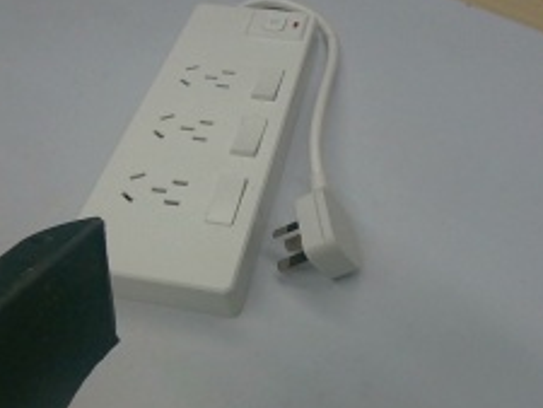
**Question:** what is distance of the white plug at column 322, row 242 to the camera
Measure in cm.
**Answer:** 23.4

**Question:** Measure how far pixel column 49, row 351 and the white power strip at column 189, row 170 are from each other. Measure in cm.
**Answer:** 20.7

**Question:** Tell me: pixel column 307, row 66 or the white power strip at column 189, row 170, which is nearer the camera?
**Answer:** white power strip at column 189, row 170

**Question:** Please give distance of pixel column 307, row 389 from the white plug at column 322, row 242. Measure in cm.
**Answer:** 6.4

**Question:** Pixel column 307, row 389: less than 10cm from camera? Write 1 for yes and 0 for no.
**Answer:** 0

**Question:** Looking at this photo, is pixel column 351, row 319 or pixel column 49, row 351 farther from where the picture was taken?
**Answer:** pixel column 351, row 319

